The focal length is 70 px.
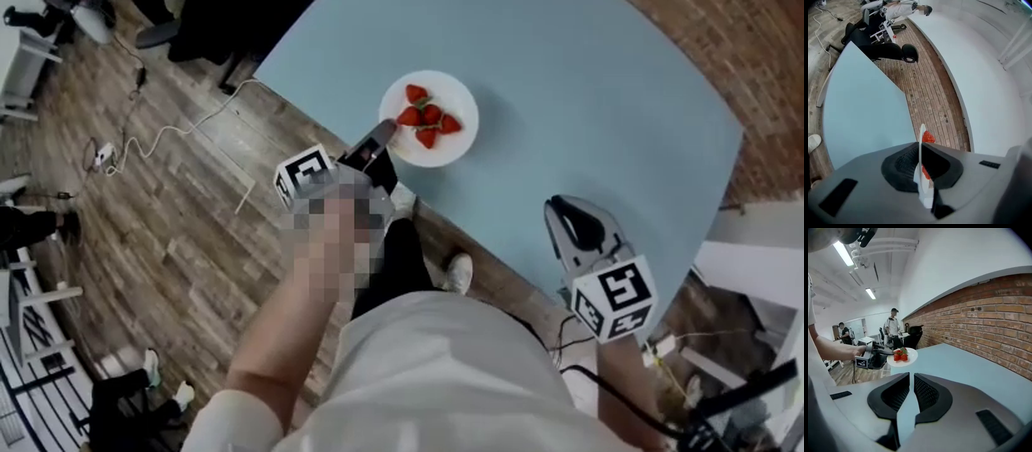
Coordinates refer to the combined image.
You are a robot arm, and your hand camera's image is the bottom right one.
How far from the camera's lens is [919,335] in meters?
1.22

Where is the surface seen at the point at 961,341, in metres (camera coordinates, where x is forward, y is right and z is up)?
(0.734, 0.492, -0.022)

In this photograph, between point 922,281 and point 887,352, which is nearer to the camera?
point 887,352

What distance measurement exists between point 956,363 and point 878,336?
451.0 centimetres

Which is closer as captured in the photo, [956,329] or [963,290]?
[963,290]

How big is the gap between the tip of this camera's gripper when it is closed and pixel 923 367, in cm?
43.7

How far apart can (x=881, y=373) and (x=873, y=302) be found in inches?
177.91

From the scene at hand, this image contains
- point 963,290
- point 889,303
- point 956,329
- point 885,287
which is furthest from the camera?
point 889,303

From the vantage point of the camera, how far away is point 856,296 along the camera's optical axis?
2.38 metres

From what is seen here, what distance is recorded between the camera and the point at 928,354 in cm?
70.4

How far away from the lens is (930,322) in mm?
1293

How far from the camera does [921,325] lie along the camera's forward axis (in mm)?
1110

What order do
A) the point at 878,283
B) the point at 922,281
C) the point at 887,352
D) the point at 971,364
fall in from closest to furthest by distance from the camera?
1. the point at 887,352
2. the point at 971,364
3. the point at 922,281
4. the point at 878,283

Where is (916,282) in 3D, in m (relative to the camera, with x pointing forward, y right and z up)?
(1.149, -0.046, 1.226)

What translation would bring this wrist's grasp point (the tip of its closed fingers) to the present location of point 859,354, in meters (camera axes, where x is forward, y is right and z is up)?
(0.106, -0.236, -0.008)

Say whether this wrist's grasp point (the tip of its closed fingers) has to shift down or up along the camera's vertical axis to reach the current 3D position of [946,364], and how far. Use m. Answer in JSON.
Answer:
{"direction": "down", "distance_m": 0.144}

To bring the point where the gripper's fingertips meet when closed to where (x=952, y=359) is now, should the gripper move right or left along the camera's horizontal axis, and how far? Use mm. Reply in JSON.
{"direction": "right", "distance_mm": 316}

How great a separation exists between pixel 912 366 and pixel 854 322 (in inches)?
215.01

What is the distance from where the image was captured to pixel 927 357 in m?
0.65

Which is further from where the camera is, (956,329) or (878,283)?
(878,283)

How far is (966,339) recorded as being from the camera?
26.18 inches

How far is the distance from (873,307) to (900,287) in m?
2.48

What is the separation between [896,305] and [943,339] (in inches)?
168.12

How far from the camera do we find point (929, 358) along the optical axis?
24.63 inches

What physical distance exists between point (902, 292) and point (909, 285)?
101.3 cm

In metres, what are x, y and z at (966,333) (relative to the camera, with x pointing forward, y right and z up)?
(0.653, 0.507, 0.073)

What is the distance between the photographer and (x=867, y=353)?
230 mm
